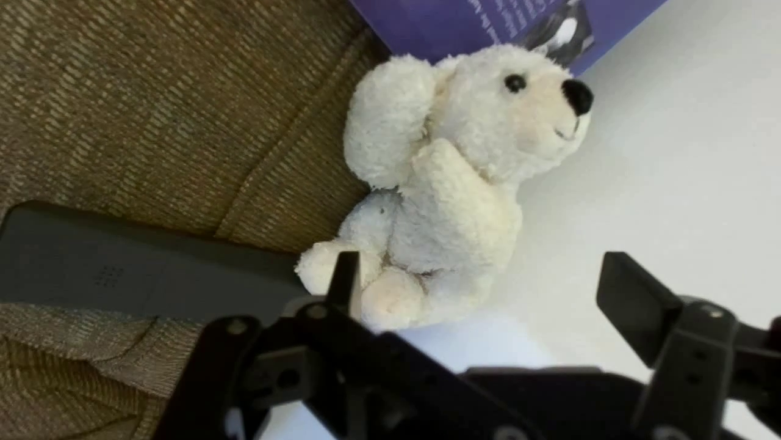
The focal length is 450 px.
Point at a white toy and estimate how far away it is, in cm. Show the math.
Pixel: (457, 207)
Edges: (346, 125), (519, 230)
Size in the image = sqrt((519 - 346)**2 + (230 - 125)**2) = 202 px
True size ~ 9.7 cm
Distance from the camera = focal length * true size / size in the image = 450 * 9.7 / 202 = 21.6 cm
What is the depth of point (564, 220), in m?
0.33
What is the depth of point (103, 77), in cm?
18.1
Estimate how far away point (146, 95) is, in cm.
18.7
